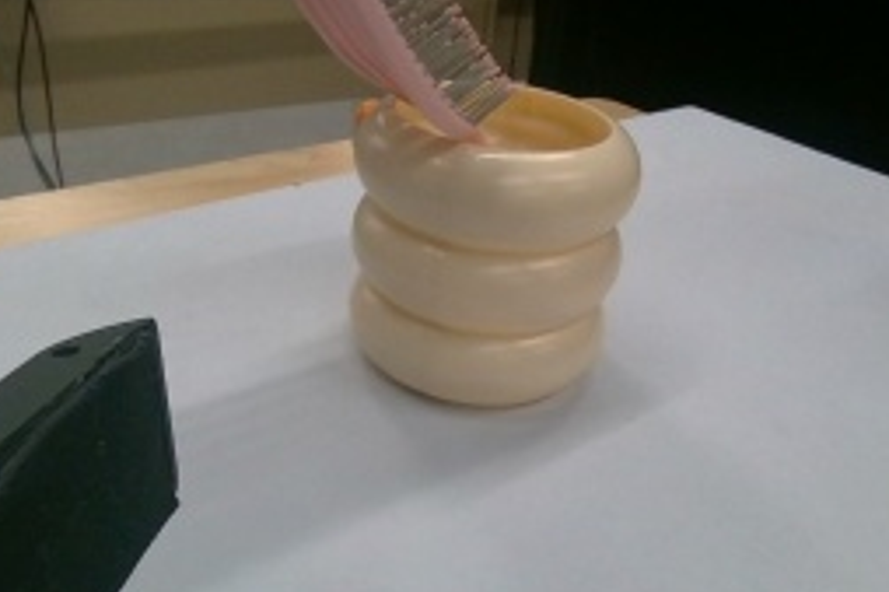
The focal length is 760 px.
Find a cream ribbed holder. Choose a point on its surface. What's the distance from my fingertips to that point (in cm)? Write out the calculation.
Where the fingertips would meet: pixel (532, 346), depth: about 11.2 cm
Cream ribbed holder: pixel (488, 215), depth: about 24.1 cm
Ahead = object depth - fingertip depth = 24.1 - 11.2 = 12.9 cm
Right of the fingertips: about -0.3 cm
Down from the fingertips: about -3.9 cm
Straight-line distance = sqrt(ahead^2 + right^2 + down^2) = sqrt(12.9^2 + (-0.3)^2 + (-3.9)^2) = 13.5 cm
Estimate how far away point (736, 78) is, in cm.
118.7
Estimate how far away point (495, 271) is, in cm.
25.5
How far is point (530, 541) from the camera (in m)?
0.239
